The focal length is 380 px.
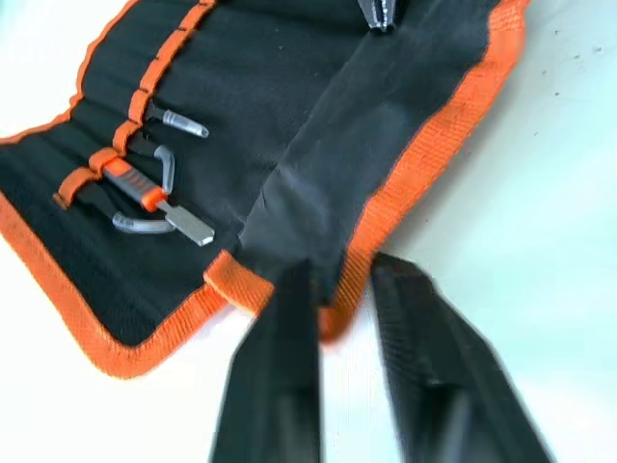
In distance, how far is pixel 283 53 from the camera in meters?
0.15

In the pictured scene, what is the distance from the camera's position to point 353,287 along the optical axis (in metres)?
0.09

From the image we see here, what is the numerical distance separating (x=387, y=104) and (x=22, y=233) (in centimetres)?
15.7

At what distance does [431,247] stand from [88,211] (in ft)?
0.47

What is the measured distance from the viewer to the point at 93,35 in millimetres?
229

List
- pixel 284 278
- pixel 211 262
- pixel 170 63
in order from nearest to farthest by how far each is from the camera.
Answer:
pixel 284 278 → pixel 211 262 → pixel 170 63

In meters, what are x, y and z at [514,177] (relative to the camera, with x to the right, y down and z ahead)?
(0.054, -0.014, 0.099)

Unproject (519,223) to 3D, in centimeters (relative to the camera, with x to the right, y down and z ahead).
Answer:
(5.3, -0.2, 9.6)

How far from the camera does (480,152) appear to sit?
105 millimetres

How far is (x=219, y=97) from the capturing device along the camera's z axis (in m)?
0.15

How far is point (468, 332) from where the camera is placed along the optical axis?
0.220 feet

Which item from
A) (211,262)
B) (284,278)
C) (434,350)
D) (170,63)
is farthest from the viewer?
(170,63)

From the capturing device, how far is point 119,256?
14.4 centimetres

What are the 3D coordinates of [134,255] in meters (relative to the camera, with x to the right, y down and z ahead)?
(-0.066, 0.009, 0.143)

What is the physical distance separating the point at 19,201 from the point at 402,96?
0.17 m

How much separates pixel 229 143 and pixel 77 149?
0.297 feet

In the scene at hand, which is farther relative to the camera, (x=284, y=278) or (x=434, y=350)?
(x=284, y=278)

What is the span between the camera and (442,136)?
96mm

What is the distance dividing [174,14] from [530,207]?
0.19 meters

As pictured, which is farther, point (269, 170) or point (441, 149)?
point (269, 170)

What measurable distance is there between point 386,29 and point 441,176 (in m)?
0.05

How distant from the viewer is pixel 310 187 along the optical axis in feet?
0.36

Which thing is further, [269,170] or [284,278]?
[269,170]
